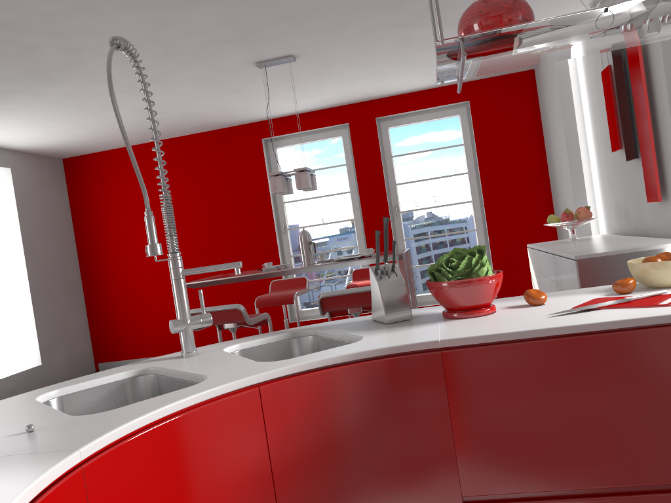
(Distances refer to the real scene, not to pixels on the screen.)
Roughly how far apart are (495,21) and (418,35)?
3.04 metres

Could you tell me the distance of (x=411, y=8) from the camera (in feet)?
12.6

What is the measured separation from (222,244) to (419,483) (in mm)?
5493

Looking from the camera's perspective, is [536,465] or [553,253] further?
[553,253]

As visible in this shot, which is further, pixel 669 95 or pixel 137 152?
pixel 137 152

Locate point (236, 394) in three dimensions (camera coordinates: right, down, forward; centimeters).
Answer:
(-22, 32, 131)

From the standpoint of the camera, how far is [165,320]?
6.86 metres

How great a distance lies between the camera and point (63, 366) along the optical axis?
6493 millimetres

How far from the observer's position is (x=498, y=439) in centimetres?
142

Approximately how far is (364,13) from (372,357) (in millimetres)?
2981

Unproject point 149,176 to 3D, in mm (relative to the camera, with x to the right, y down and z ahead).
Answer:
(-2185, -879, 6811)

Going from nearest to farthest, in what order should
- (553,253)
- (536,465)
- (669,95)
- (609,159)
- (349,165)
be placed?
(536,465) < (669,95) < (553,253) < (609,159) < (349,165)

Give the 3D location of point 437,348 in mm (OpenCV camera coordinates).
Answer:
(254, 241, 1449)

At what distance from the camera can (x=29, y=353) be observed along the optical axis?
6.19m

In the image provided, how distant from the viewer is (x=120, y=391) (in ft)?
5.33

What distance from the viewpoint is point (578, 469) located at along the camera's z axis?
1389 mm

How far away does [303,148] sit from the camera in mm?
6594

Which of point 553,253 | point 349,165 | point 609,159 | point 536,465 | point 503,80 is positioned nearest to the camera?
point 536,465

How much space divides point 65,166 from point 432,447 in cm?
674

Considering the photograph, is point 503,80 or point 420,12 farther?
point 503,80

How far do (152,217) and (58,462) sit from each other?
823 mm

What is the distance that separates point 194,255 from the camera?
6.76 m

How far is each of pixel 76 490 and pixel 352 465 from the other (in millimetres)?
687
